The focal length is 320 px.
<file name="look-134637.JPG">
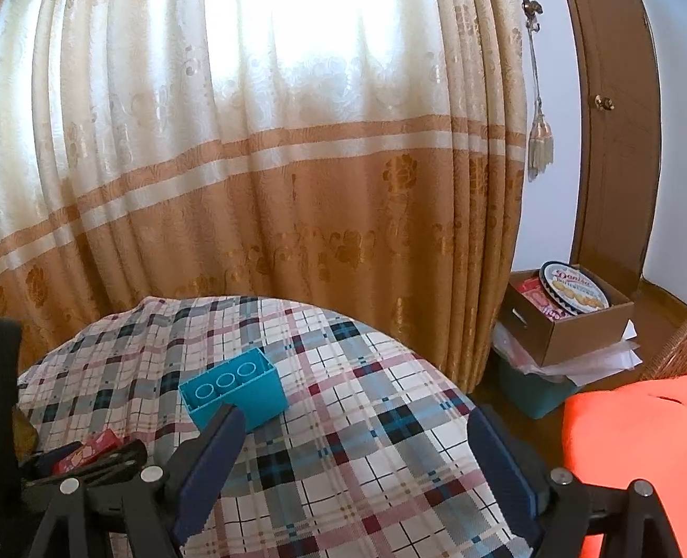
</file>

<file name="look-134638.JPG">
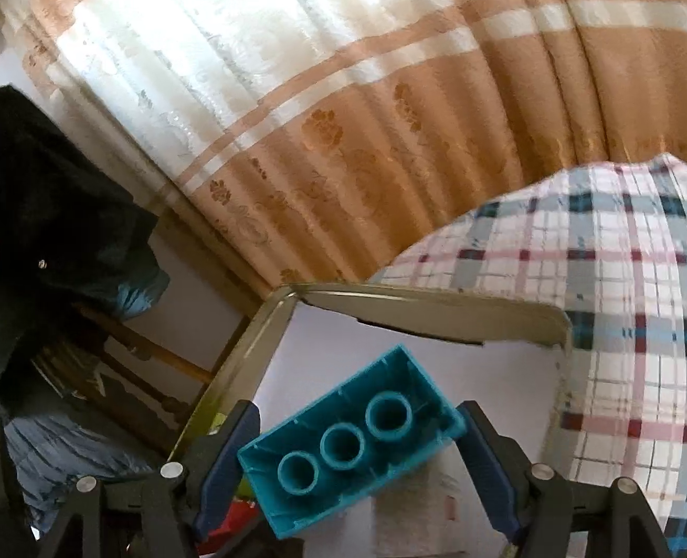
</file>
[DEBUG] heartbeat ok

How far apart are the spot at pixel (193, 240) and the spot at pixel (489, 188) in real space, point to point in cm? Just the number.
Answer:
98.8
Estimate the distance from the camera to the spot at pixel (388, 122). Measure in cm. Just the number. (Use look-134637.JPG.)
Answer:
60.7
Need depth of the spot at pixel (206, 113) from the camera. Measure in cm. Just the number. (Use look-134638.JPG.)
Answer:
65.5
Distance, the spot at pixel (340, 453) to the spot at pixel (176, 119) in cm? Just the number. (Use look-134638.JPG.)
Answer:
84.6
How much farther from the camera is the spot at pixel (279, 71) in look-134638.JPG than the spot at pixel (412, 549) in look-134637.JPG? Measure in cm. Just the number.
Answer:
35.8
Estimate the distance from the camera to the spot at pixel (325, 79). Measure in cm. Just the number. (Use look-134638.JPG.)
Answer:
49.4
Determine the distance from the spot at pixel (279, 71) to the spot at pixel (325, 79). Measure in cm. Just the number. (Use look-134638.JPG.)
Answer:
8.2
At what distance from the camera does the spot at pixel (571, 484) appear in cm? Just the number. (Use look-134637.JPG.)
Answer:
5.5
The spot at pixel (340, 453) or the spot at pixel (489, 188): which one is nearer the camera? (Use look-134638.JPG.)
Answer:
spot at pixel (340, 453)
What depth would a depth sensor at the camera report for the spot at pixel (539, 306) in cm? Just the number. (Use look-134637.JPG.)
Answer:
71.2
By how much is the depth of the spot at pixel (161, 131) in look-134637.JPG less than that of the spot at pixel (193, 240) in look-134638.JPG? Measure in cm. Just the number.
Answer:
66.9
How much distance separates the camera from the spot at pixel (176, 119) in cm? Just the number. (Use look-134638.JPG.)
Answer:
65.9
